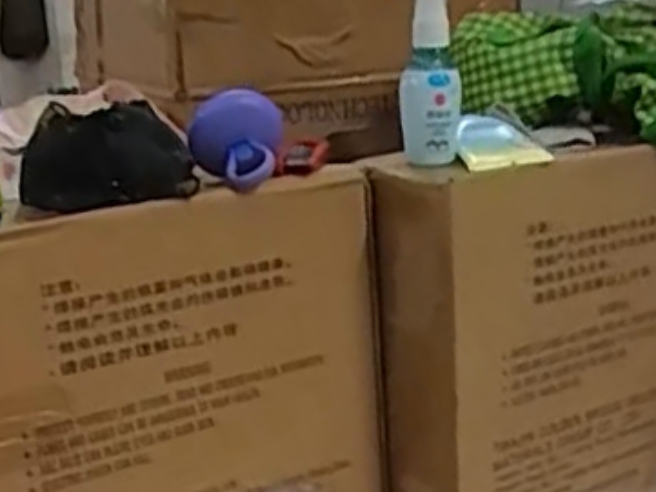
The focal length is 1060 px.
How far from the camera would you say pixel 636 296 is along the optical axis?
760mm

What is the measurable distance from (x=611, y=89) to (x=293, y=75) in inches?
10.76

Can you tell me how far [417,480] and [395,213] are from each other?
7.38 inches

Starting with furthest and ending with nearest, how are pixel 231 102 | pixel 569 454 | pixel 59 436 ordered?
pixel 569 454
pixel 231 102
pixel 59 436

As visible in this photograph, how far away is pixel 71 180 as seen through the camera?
0.59m

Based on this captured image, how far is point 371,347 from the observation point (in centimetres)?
71.6

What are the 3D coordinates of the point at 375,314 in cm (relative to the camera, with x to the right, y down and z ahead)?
(3.2, 4.7, 71.4)

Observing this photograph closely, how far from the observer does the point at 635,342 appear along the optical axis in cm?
76.6

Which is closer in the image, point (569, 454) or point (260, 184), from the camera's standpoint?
point (260, 184)

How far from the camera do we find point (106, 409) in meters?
0.61

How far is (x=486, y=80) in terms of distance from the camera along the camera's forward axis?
2.630ft

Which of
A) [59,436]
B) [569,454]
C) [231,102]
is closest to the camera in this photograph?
[59,436]

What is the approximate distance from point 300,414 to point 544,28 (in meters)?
0.34

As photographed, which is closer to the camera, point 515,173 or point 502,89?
point 515,173

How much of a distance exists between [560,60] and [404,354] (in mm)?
250

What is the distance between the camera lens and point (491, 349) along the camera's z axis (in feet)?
2.25

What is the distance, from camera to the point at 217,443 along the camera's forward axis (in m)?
0.66

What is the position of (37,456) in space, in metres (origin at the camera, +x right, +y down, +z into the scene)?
(-0.164, 0.119, 0.590)

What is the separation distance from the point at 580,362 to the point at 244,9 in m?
0.38

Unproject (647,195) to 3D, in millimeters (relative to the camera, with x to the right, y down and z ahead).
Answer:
(223, -35, 749)

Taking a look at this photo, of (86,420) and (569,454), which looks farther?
(569,454)

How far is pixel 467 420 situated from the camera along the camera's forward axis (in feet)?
2.25

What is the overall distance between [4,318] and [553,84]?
1.423ft
